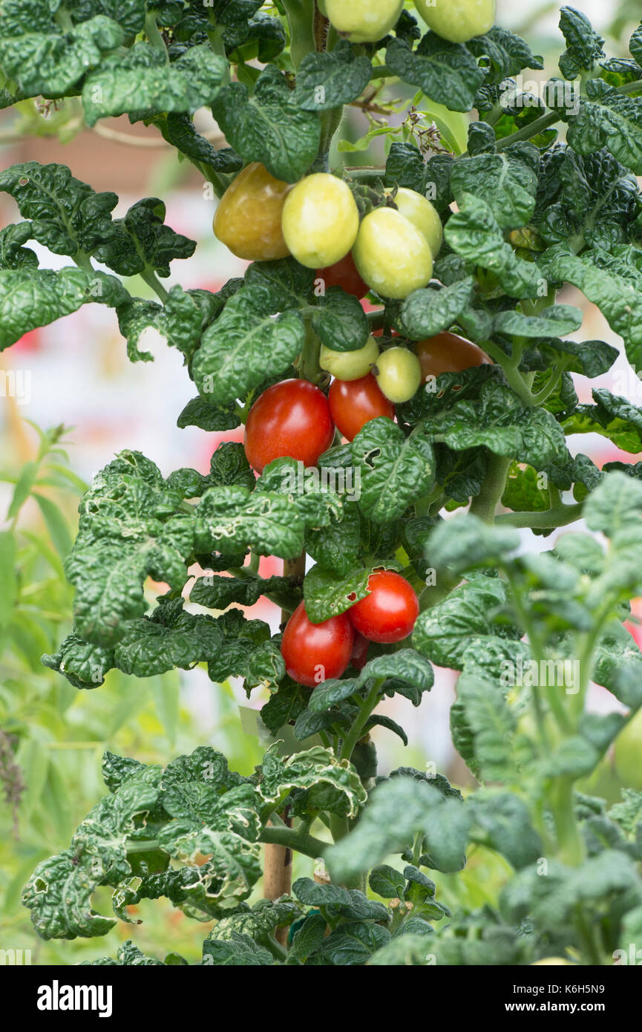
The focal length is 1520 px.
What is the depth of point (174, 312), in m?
0.62
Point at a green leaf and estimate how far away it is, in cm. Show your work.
Location: (153, 82)
Edge pixels: (82, 93), (226, 69)
Size in pixels = √((226 − 82)² + (93 − 69)²) = 146 px
Physical size ≈ 5.4 cm
Depth = focal length × physical size / size in pixels = 1520 × 5.4 / 146 = 56.2 cm
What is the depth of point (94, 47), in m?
0.57
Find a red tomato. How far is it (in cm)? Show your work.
Location: (288, 424)
Edge pixels: (246, 454), (325, 397)
Size in pixels = √((325 − 246)² + (454 − 397)²) = 97 px
Physical size ≈ 4.1 cm
Depth = focal length × physical size / size in pixels = 1520 × 4.1 / 97 = 64.2 cm
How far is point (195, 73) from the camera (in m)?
0.57
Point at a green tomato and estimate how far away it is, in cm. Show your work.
Location: (320, 220)
Edge pixels: (316, 267), (323, 172)
Size in pixels = √((323 − 316)² + (267 − 172)²) = 95 px
Physical size ≈ 3.7 cm
Depth = focal length × physical size / size in pixels = 1520 × 3.7 / 95 = 59.2 cm
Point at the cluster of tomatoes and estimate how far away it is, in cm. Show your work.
Location: (349, 630)
Edge pixels: (286, 668), (415, 592)
Size in pixels = √((415 − 286)² + (668 − 592)²) = 150 px
Physical size ≈ 6.4 cm
Depth = focal length × physical size / size in pixels = 1520 × 6.4 / 150 = 64.9 cm
